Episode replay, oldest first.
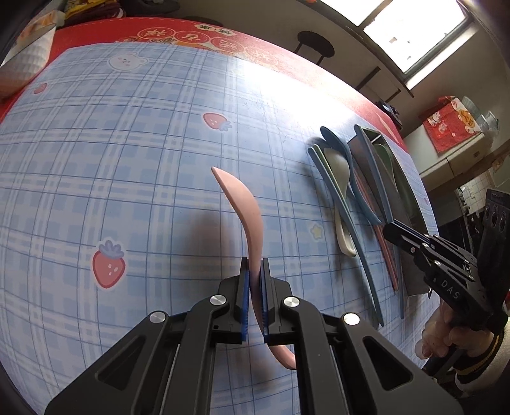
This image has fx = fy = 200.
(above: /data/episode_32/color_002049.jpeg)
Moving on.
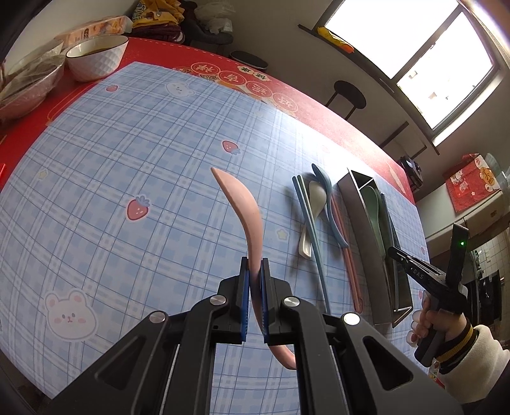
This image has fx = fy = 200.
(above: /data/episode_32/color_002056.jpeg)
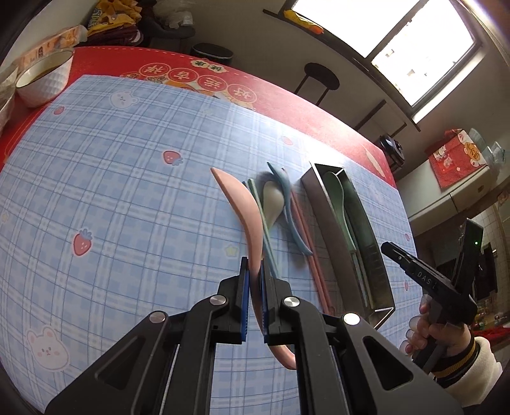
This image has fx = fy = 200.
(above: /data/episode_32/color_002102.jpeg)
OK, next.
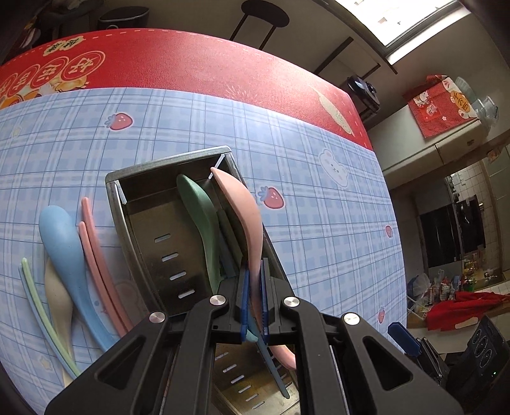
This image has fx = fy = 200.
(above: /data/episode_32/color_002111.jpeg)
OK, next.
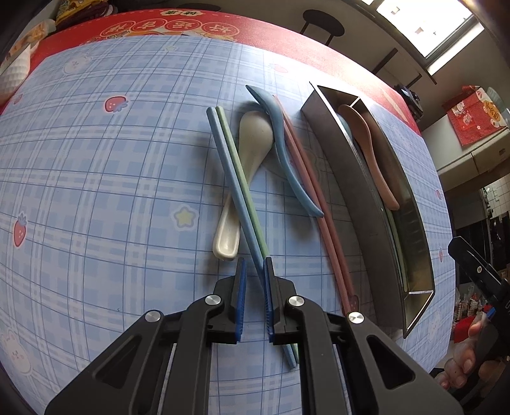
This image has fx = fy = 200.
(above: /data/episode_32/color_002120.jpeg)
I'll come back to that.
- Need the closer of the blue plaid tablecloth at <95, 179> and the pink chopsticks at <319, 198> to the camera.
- The blue plaid tablecloth
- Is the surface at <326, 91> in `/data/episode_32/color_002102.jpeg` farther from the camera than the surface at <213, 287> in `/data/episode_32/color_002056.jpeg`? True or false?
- True
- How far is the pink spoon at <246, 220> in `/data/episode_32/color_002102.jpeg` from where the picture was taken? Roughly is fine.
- 113 millimeters
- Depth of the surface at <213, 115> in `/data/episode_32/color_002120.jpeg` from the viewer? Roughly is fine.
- 143 millimeters
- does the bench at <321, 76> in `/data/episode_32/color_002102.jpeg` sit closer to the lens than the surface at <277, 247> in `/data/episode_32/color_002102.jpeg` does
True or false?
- False
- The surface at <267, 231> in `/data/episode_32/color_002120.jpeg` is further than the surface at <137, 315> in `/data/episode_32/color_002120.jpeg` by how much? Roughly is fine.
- 47 millimeters
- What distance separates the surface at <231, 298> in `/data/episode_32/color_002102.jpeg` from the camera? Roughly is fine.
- 82 millimeters
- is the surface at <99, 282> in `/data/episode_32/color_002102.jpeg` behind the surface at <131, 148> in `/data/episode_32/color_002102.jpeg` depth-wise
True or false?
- False
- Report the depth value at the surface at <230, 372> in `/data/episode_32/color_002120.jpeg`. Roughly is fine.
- 108 millimeters
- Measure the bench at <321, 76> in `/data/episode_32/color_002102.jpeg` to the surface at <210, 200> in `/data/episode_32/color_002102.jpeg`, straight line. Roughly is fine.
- 1169 millimeters
